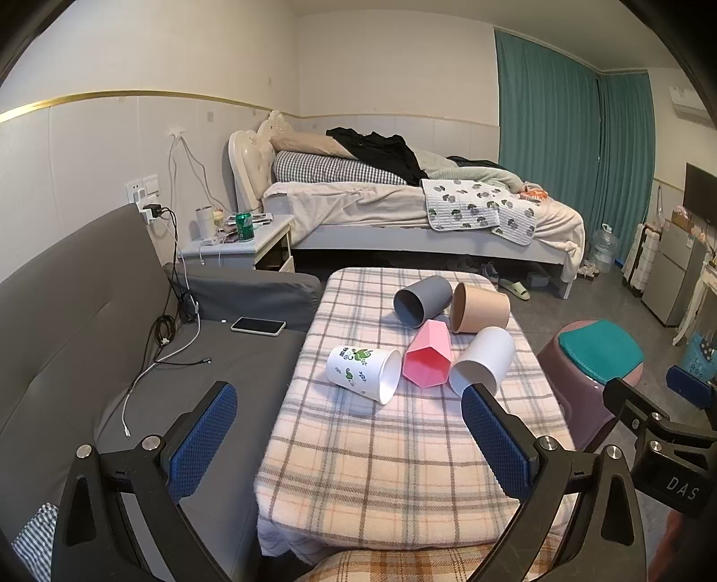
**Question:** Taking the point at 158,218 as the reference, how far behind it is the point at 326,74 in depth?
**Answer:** 1.23 m, approximately.

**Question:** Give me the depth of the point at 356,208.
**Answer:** 1.39 m or so.

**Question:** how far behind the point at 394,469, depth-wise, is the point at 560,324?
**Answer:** The gap is 1.00 m.

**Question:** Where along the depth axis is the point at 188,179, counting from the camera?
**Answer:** 0.99 m or so.

